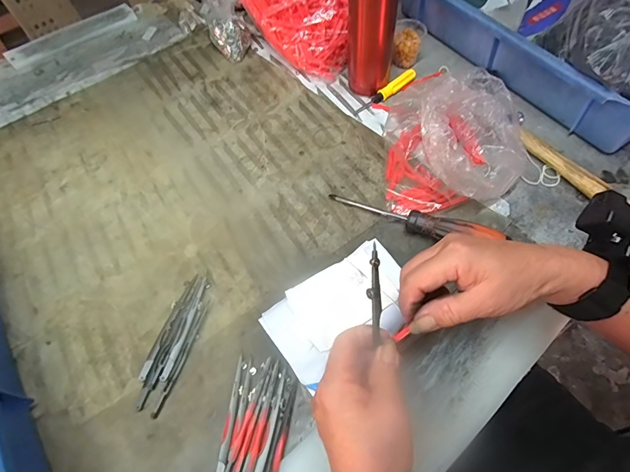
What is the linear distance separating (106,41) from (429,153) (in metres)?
0.552

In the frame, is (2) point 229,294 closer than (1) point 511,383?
No

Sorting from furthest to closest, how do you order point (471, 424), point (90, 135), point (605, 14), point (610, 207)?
point (90, 135)
point (605, 14)
point (471, 424)
point (610, 207)

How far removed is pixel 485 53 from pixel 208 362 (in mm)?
530

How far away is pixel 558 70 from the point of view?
0.424 m

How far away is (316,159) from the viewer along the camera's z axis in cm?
48.3

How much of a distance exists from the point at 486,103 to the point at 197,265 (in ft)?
1.220

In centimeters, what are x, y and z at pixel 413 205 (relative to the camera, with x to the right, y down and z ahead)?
(11.3, -3.5, 42.1)

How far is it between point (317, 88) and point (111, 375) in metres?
0.431

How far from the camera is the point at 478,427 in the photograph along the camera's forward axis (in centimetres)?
30.3

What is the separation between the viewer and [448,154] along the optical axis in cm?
37.6

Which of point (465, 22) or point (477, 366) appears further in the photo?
point (465, 22)

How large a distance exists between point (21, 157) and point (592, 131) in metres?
0.724

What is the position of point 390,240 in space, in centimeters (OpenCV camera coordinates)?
(8.5, 0.4, 41.5)

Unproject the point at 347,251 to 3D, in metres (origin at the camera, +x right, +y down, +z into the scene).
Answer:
(0.037, 0.017, 0.414)

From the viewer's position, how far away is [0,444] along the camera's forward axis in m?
0.282

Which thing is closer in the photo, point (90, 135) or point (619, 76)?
point (619, 76)

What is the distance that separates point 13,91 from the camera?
587mm

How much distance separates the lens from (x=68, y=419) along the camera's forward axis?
353mm

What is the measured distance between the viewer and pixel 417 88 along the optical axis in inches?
16.63

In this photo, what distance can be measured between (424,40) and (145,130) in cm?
42.1

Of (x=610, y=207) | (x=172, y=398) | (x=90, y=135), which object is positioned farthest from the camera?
(x=90, y=135)

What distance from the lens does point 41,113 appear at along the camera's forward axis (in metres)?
0.559
